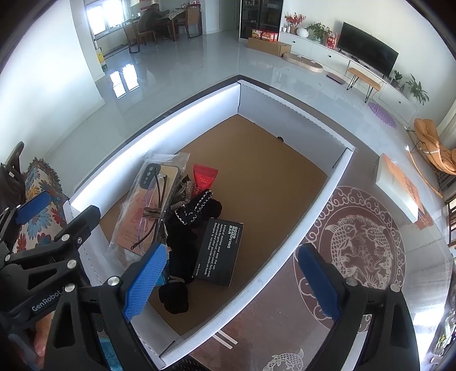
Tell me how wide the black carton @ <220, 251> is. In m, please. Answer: 0.045 m
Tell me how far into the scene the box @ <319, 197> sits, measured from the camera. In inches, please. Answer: 7.3 in
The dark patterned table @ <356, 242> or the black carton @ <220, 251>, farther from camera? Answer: the dark patterned table
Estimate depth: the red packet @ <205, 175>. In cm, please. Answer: 23.4 cm
